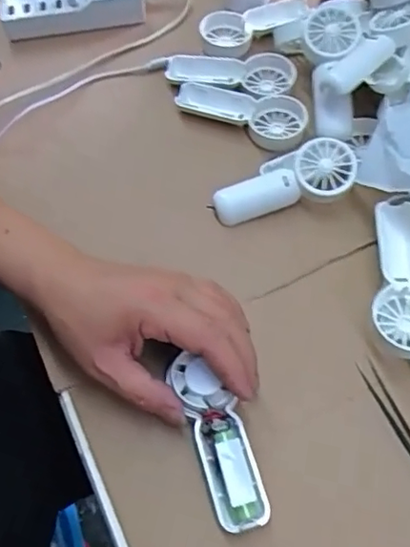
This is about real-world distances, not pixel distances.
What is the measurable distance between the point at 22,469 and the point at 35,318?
10.5 centimetres

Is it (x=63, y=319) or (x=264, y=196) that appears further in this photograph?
(x=264, y=196)

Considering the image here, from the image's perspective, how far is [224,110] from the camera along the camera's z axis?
49.1 cm

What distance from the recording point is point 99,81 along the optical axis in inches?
20.34

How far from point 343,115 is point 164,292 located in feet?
0.709

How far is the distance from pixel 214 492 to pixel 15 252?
0.195 m

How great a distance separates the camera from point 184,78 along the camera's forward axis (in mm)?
505

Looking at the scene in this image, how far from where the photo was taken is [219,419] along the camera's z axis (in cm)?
36.7

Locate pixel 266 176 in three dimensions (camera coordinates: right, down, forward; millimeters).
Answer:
(47, -75, 450)

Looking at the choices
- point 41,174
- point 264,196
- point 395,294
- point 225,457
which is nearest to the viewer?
point 225,457

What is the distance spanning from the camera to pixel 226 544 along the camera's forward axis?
1.263 ft

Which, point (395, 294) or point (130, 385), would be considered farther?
point (395, 294)

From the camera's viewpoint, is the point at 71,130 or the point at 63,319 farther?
the point at 71,130

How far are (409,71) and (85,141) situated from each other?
0.875ft

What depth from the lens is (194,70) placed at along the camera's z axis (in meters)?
0.511

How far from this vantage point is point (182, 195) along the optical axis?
0.480 metres

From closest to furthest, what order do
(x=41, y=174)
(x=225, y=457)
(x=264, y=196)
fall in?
(x=225, y=457), (x=264, y=196), (x=41, y=174)

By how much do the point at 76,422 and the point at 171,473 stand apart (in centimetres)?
7.2

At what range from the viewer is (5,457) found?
409 mm

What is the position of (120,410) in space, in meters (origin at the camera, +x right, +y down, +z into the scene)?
(-0.057, 0.092, 0.399)

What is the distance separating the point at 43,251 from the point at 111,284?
0.182ft

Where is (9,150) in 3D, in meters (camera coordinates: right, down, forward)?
(-0.169, -0.106, 0.494)

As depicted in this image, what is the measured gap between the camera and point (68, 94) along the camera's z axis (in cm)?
51.3
